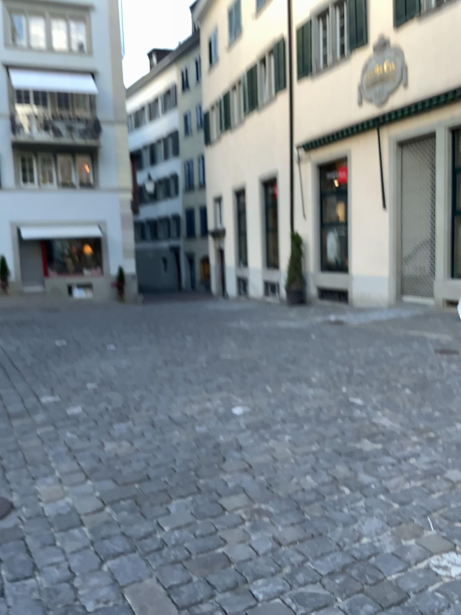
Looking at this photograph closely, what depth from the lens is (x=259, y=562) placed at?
82.6 inches

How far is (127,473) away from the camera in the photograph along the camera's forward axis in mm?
2936

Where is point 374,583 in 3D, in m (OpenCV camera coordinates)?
(0.55, 1.07, 1.96)

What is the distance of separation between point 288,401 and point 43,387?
7.32ft

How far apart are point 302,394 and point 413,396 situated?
0.91 meters

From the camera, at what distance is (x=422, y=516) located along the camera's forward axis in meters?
2.42

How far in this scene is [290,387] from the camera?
15.3 feet

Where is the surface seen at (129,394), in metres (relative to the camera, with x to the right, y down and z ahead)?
(-0.86, 0.81, 4.47)

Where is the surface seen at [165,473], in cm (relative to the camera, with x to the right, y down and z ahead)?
(-36, 98, 293)

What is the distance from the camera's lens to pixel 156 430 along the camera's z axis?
3623 mm

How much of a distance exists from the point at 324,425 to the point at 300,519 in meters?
1.33

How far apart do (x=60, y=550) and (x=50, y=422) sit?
5.59ft

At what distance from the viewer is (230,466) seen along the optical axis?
3.02 m

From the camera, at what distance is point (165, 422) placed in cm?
377

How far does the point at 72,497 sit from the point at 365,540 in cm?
147

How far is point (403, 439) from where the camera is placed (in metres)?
3.39

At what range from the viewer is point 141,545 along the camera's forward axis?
223 centimetres
